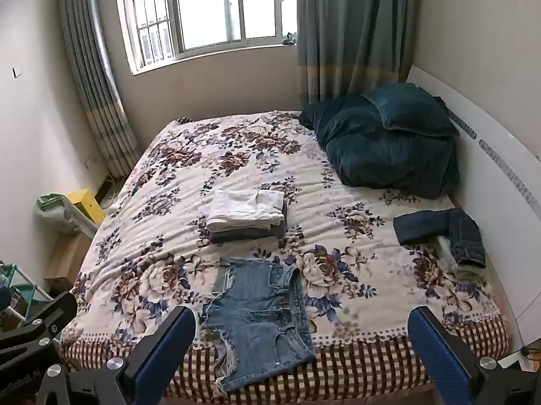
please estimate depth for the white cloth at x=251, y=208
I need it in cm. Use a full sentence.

From the viewpoint of this photo, the white cloth at x=251, y=208 is 97.6 centimetres away.

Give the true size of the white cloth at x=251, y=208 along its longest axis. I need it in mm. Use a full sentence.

The estimate for the length of the white cloth at x=251, y=208 is 287 millimetres.

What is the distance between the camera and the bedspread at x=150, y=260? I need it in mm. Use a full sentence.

From the lens, the bedspread at x=150, y=260 is about 899 millimetres away.

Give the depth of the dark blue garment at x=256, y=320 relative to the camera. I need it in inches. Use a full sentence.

The estimated depth of the dark blue garment at x=256, y=320 from the camera is 29.7 inches.

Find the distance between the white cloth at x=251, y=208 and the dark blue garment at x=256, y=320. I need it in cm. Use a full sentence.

The distance separating the white cloth at x=251, y=208 and the dark blue garment at x=256, y=320 is roughly 43.3 centimetres.

